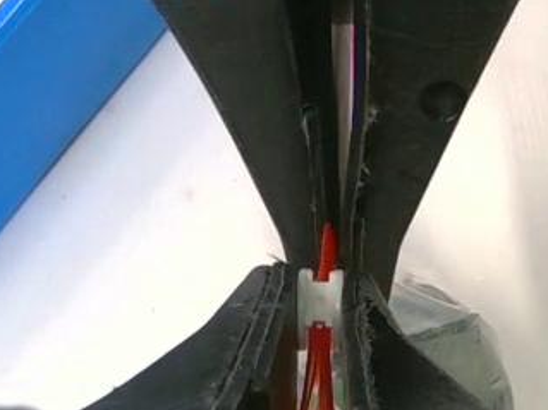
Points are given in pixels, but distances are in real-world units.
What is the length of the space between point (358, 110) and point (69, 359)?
0.390 m

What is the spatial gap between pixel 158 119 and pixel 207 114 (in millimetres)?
37

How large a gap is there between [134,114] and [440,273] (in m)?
0.246

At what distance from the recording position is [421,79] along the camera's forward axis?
11.6 cm

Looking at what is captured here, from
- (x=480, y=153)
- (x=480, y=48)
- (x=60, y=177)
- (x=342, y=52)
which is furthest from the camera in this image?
(x=60, y=177)

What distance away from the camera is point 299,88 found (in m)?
0.123

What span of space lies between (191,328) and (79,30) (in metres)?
0.197

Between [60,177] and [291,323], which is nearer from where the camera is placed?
[291,323]

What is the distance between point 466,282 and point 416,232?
0.134ft

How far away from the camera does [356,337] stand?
105mm

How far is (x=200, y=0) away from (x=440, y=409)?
0.065 m

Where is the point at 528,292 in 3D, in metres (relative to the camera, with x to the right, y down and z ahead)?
(0.132, 0.045, 0.377)

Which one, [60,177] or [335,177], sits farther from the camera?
[60,177]

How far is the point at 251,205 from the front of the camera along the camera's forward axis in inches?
18.15

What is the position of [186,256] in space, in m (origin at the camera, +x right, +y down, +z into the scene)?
(-0.053, 0.032, 0.466)

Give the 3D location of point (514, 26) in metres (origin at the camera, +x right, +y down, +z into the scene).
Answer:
(0.145, -0.108, 0.436)

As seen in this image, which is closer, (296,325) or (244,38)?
(244,38)

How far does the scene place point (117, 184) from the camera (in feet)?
1.667

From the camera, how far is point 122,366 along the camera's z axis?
1.496 ft

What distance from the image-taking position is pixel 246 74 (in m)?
0.122

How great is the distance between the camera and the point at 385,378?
0.089 meters

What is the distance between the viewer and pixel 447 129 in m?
0.126

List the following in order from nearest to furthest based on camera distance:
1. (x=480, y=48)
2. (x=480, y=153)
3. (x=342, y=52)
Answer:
(x=480, y=48) → (x=342, y=52) → (x=480, y=153)
